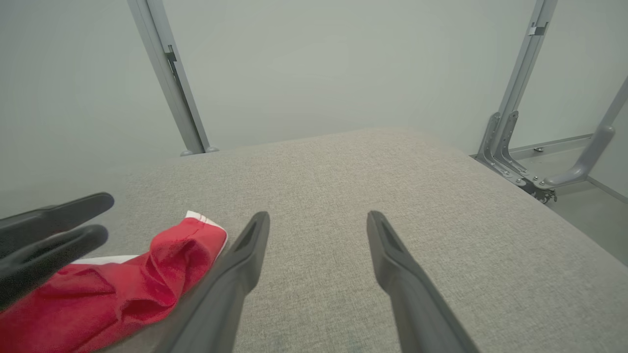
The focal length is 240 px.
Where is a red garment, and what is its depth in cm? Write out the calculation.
Position in the image: (99, 300)
Opposite edges: (102, 264), (130, 334)
Span in pixels = √((130 - 102)² + (334 - 264)²) = 75 px
Physical span ≈ 5.0 cm
Distance = focal length × physical span / span in pixels = 240 × 5.0 / 75 = 16.0 cm
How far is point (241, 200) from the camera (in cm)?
26.9
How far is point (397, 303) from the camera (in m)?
0.075
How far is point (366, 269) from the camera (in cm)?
19.6
